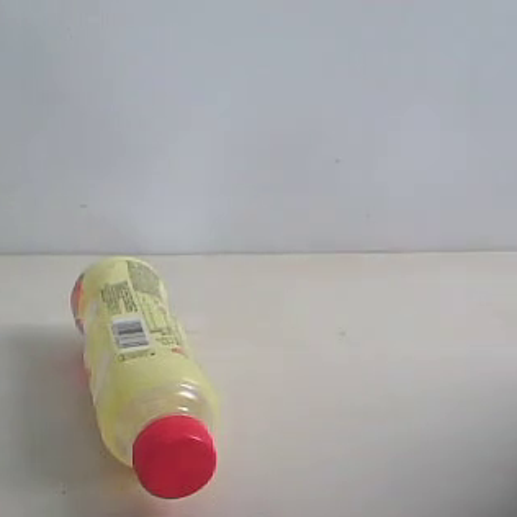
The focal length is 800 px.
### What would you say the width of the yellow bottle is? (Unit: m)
0.057 m, roughly.

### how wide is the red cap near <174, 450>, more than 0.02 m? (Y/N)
Y.

